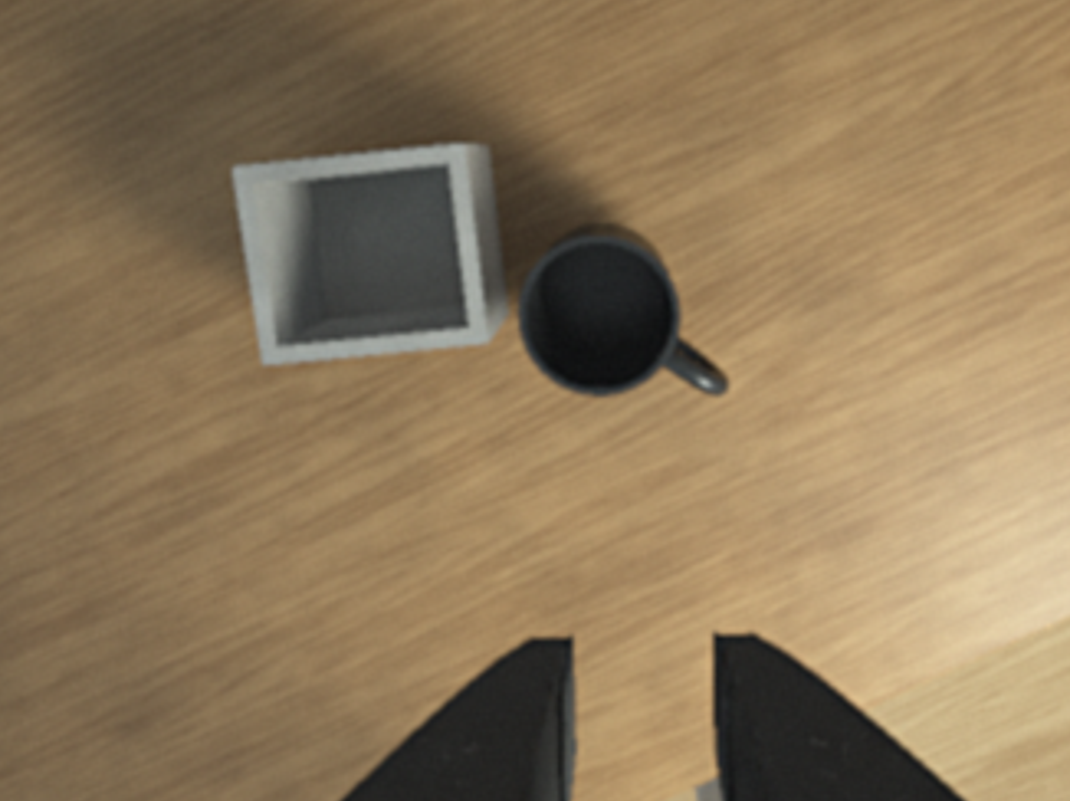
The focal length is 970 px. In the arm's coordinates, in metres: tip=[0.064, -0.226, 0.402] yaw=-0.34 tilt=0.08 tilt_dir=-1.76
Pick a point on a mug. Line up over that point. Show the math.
Mug: pixel (608, 316)
Going straight down, the gripper lands at: (626, 299)
Offset right in the picture ~ -0.009 m
Offset up in the picture ~ -0.007 m
Picture right, in the arm's axes = (cos(yaw), sin(yaw)) = (cos(-0.34), sin(-0.34)) = (0.943, -0.333)
Picture up, in the arm's axes = (-sin(yaw), cos(yaw)) = (0.333, 0.943)
Move = offset right * picture right + offset up * picture up = -0.009 * (0.943, -0.333) + (-0.007) * (0.333, 0.943) = (-0.011, -0.004) m
Target = tip + move = (0.064, -0.226) + (-0.011, -0.004) = (0.053, -0.230) m
Distance to move = sqrt((-0.011)**2 + (-0.004)**2) = 0.012 m
Already lined up (within 0.02 m)? 0.012 < 0.02, so yes
